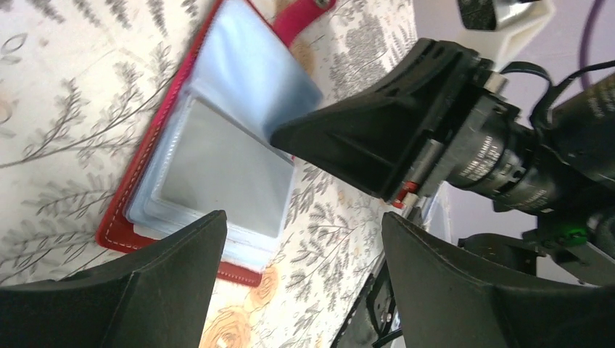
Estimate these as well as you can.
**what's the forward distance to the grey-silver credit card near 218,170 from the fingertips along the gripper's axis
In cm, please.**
~2.8 cm

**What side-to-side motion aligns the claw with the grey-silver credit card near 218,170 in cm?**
4.6 cm left

